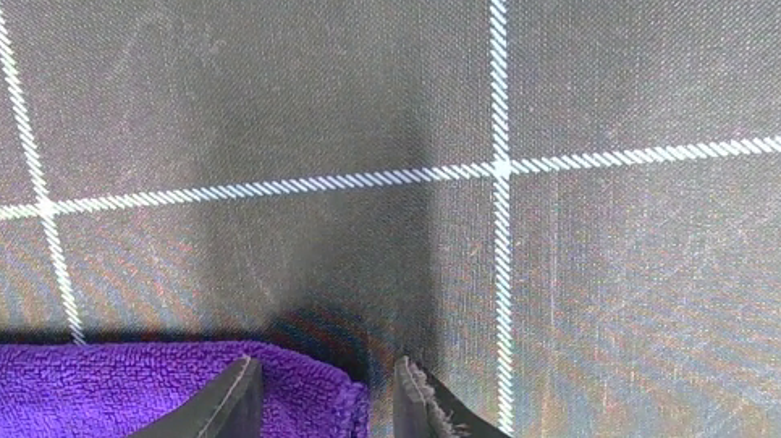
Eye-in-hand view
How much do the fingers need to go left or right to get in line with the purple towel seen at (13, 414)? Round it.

left: 8 cm

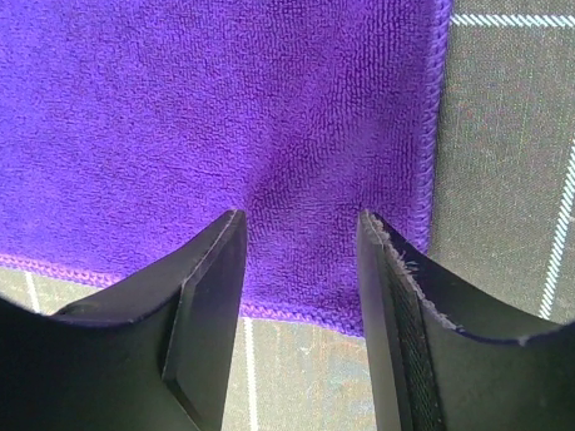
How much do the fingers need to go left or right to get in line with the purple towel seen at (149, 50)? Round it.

left: 5 cm

